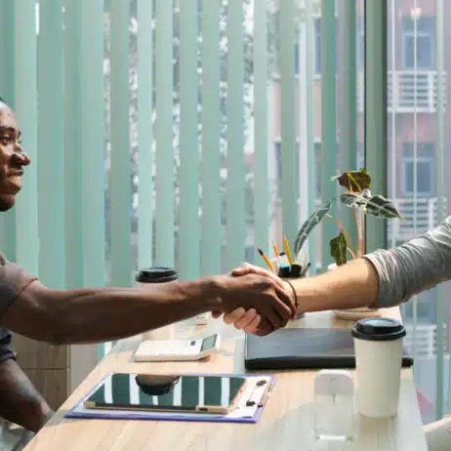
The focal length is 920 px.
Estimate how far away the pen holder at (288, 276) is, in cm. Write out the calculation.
Opposite edges: (294, 263), (294, 305)
True size ≈ 10.2 cm
Size in the image = 305 − 263 = 42 px
Distance from the camera = focal length × true size / size in the image = 920 × 10.2 / 42 = 223.4 cm
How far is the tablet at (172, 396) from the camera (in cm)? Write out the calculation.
Opposite edges: (83, 401), (261, 405)
True size ≈ 30.9 cm
Size in the image = √((261 − 83)² + (405 − 401)²) = 178 px
Distance from the camera = focal length × true size / size in the image = 920 × 30.9 / 178 = 159.7 cm
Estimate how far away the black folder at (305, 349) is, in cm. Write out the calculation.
Opposite edges: (244, 350), (354, 348)
True size ≈ 22.1 cm
Size in the image = √((354 − 244)² + (350 − 348)²) = 110 px
Distance from the camera = focal length × true size / size in the image = 920 × 22.1 / 110 = 184.8 cm
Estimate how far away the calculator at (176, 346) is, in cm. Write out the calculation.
Opposite edges: (134, 353), (217, 346)
True size ≈ 17.3 cm
Size in the image = √((217 − 134)² + (353 − 346)²) = 83 px
Distance from the camera = focal length × true size / size in the image = 920 × 17.3 / 83 = 191.8 cm
